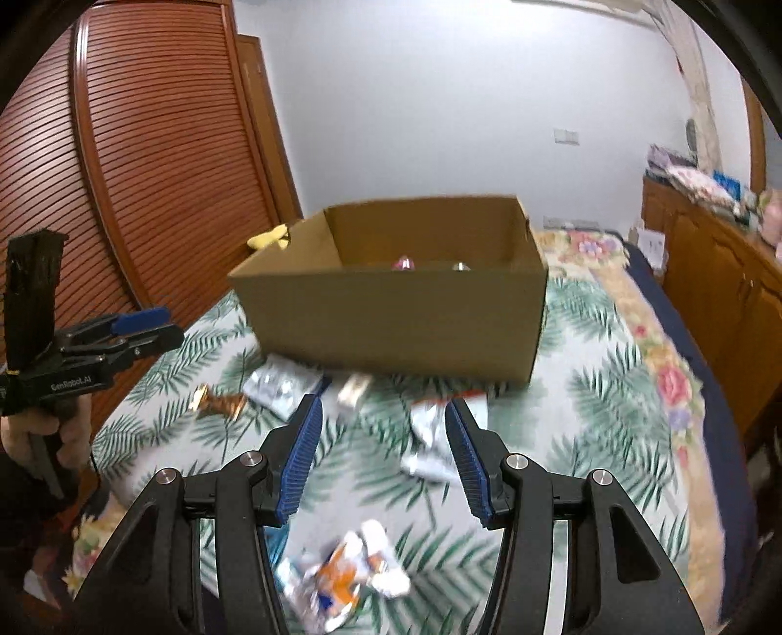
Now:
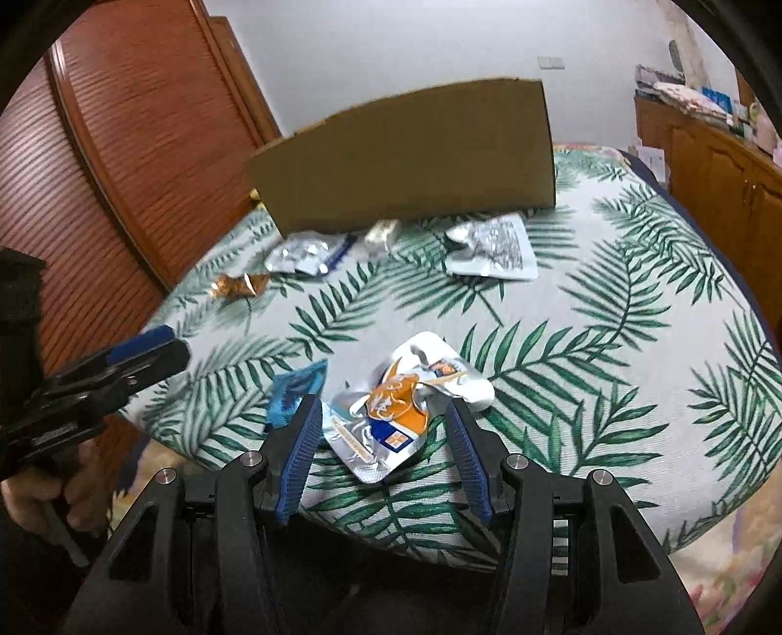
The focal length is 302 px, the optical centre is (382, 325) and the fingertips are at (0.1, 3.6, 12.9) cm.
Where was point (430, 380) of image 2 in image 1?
[365, 572]
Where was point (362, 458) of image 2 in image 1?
[309, 616]
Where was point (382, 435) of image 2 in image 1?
[324, 605]
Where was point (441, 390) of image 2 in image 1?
[372, 581]
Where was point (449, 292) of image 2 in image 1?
[401, 483]
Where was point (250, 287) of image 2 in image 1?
[228, 407]
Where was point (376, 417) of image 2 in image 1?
[321, 592]
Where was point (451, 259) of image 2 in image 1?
[409, 448]
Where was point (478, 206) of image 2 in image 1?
[454, 372]
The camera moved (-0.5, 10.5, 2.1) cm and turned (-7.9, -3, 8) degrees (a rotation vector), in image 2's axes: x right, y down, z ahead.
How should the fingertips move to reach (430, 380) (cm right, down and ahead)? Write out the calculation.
Match in image 1: (365, 572)
Lens distortion: too large to triangulate
Depth ≈ 13.4 cm
Right of the camera = (x - centre x) × depth / focal length = (430 - 382) × 13.4 / 302 = 2.1 cm
Down from the camera = (y - centre y) × depth / focal length = (380 - 325) × 13.4 / 302 = 2.4 cm
From the fingertips = (right, down, depth) - fingertips = (2.1, 2.4, 13.4) - (0.1, 3.6, 12.9) = (2.0, -1.2, 0.5) cm
Between the fingers? maybe
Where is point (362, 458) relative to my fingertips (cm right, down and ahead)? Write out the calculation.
Match in image 1: (309, 616)
Lens distortion: too large to triangulate
Depth ≈ 11.8 cm
Right of the camera ≈ -0.8 cm
Down from the camera ≈ 5.6 cm
From the fingertips = (right, down, depth) - fingertips = (-0.8, 5.6, 11.8) - (0.1, 3.6, 12.9) = (-0.9, 2.0, -1.1) cm
Between the fingers? maybe
